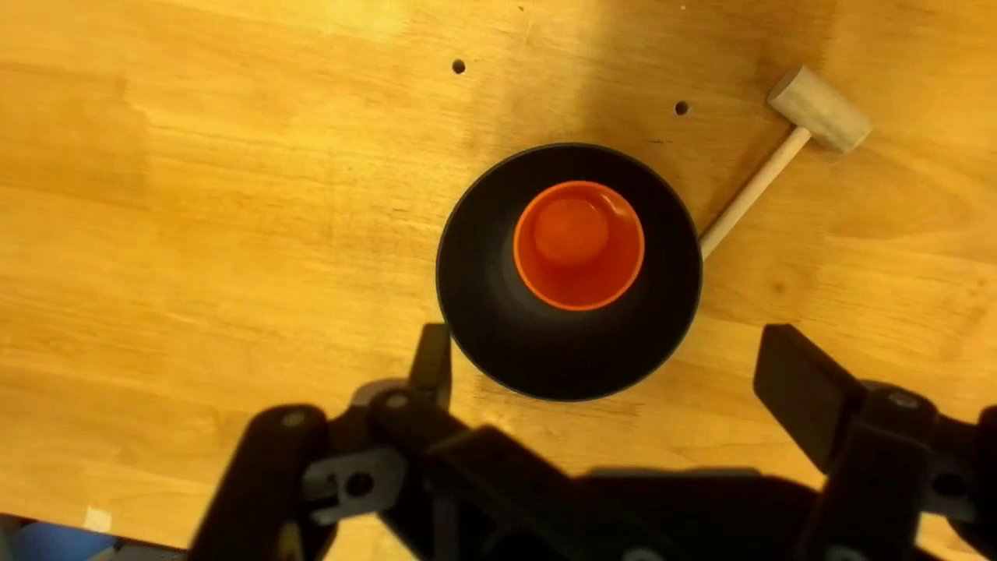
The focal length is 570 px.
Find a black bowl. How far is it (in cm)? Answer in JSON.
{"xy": [544, 351], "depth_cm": 43.0}
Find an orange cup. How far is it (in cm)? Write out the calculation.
Location: (572, 234)
Opposite edges: (514, 245), (644, 245)
Size in the image = 644 - 514 = 130 px
Physical size ≈ 9.2 cm
Distance = focal length * physical size / size in the image = 570 * 9.2 / 130 = 40.3 cm
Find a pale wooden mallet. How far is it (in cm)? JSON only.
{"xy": [822, 108], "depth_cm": 36.9}
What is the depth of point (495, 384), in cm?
46.2
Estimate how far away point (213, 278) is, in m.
0.459
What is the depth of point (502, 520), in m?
0.081
